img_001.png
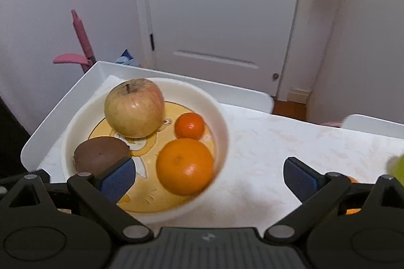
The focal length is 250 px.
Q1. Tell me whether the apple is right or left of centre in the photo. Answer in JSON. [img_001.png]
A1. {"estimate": "left"}

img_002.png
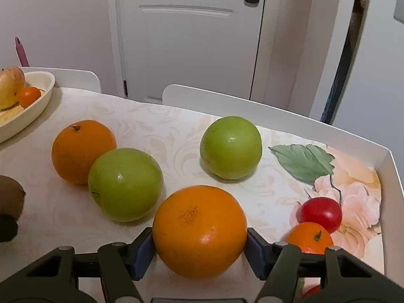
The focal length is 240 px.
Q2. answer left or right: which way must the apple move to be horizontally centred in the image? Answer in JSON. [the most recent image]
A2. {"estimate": "right"}

